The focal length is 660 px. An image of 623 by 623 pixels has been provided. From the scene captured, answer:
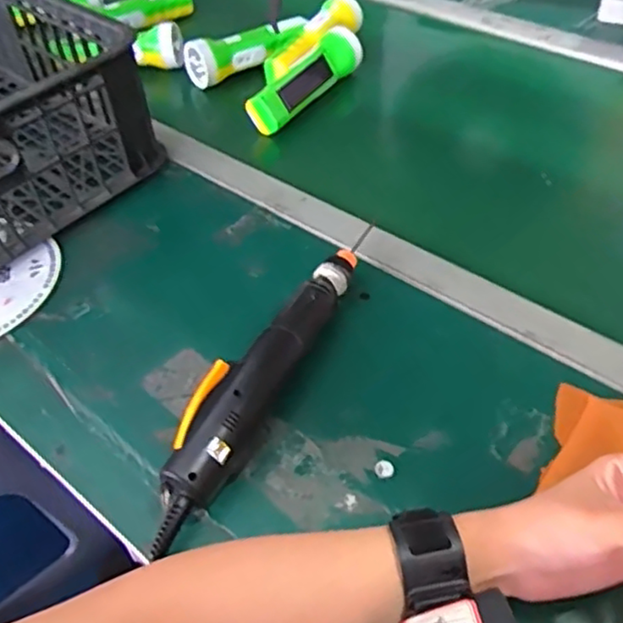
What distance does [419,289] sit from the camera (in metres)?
0.568

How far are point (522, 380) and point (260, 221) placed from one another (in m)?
0.286

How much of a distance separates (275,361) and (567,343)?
0.227m

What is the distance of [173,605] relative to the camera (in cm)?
34.1

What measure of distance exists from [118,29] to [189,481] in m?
0.434

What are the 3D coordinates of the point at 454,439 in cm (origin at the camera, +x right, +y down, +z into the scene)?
(10.1, 9.1, 46.9)

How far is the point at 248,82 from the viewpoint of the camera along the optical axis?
32.42 inches

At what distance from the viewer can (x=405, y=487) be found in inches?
17.31

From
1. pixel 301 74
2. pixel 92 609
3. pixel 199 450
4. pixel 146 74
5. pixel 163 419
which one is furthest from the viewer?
pixel 146 74

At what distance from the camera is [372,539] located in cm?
37.2

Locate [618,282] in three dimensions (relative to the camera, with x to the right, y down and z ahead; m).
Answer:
(0.439, -0.042, 0.943)

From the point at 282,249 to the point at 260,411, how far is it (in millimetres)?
188

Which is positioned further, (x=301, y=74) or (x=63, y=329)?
(x=301, y=74)

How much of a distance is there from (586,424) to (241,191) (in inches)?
15.16

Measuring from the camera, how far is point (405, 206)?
101.3cm

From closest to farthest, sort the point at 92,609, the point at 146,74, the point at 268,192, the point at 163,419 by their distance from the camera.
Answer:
1. the point at 92,609
2. the point at 163,419
3. the point at 268,192
4. the point at 146,74

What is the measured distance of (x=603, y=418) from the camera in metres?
0.455

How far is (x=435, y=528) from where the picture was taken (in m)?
0.365

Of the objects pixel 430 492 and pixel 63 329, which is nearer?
pixel 430 492

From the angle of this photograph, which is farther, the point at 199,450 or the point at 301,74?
the point at 301,74

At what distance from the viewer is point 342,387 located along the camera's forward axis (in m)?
0.504

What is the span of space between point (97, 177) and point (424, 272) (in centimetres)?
34.8

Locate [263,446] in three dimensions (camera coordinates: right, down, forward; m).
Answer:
(-0.034, 0.095, 0.465)
